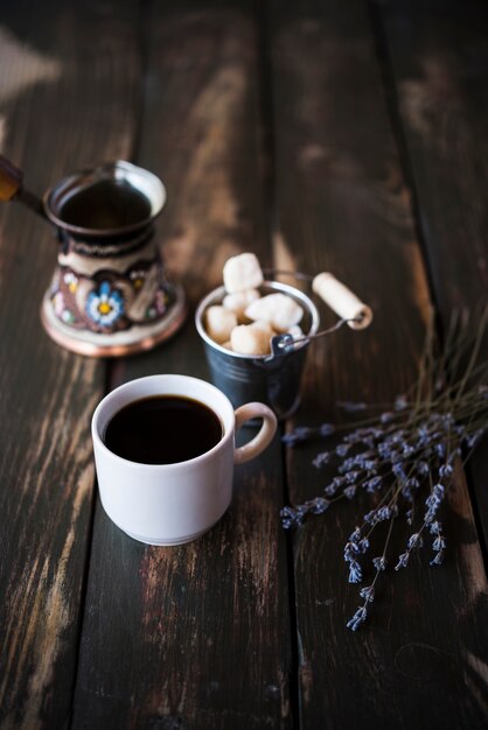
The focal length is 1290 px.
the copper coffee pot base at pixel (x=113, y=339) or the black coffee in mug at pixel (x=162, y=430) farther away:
the copper coffee pot base
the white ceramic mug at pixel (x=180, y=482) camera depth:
0.574 m
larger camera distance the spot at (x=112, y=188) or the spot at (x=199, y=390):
the spot at (x=112, y=188)
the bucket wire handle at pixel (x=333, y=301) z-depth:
0.662 m
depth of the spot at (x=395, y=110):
0.939 m
